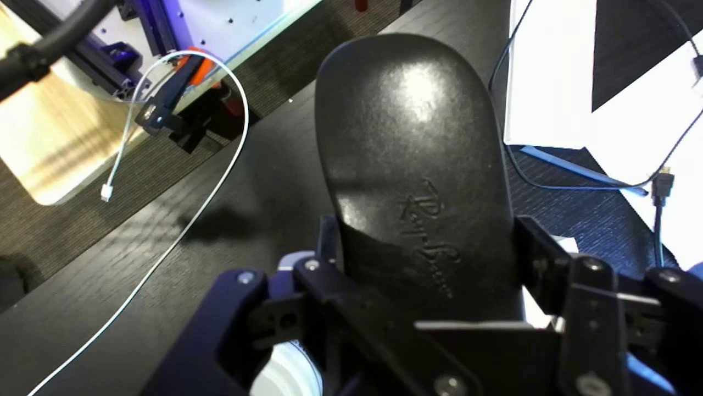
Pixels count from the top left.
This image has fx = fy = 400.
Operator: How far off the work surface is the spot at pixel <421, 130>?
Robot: It's 33.9 cm up.
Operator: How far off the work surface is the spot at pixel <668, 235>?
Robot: Its height is 0.0 cm.
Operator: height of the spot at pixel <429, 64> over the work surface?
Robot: Its height is 33.4 cm.
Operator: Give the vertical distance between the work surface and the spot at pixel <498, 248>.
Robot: Its height is 34.0 cm.
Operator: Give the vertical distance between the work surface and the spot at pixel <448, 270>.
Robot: Its height is 34.2 cm.
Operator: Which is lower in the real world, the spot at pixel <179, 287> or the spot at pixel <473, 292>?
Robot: It's the spot at pixel <179, 287>.
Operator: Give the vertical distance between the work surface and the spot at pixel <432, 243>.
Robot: It's 34.1 cm up.
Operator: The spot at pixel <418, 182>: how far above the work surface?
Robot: It's 34.0 cm up.
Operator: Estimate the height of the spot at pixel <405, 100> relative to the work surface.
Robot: Its height is 33.8 cm.
